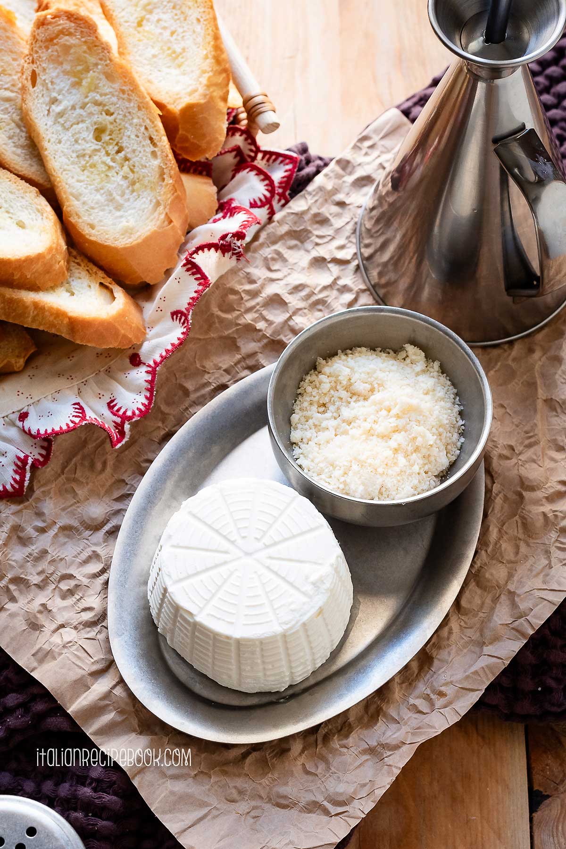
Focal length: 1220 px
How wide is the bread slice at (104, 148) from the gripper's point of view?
6.2 cm
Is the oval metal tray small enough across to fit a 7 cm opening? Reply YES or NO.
NO
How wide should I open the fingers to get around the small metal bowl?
10.8 cm
